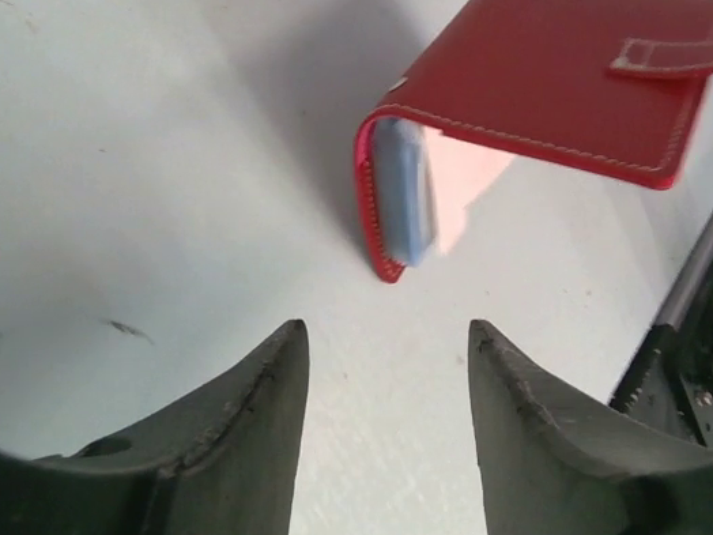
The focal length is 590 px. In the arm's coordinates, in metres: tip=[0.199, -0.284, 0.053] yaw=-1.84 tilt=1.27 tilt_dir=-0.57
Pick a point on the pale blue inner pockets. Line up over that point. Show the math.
Pale blue inner pockets: pixel (406, 200)
Spot straight below the gripper: (280, 350)
Offset right in the image: about 0.020 m
Offset up in the image: about 0.045 m
Image right, in the arm's axes = (cos(yaw), sin(yaw)) = (cos(-1.84), sin(-1.84)) = (-0.266, -0.964)
Image up, in the arm's axes = (-sin(yaw), cos(yaw)) = (0.964, -0.266)
Move = offset right * image right + offset up * image up = 0.020 * (-0.266, -0.964) + 0.045 * (0.964, -0.266) = (0.038, -0.031) m
Target = tip + move = (0.199, -0.284) + (0.038, -0.031) = (0.237, -0.315) m
Length of the move = sqrt(0.038^2 + (-0.031)^2) = 0.049 m
Lined up before moving (within 0.02 m)? 0.049 >= 0.02, so no
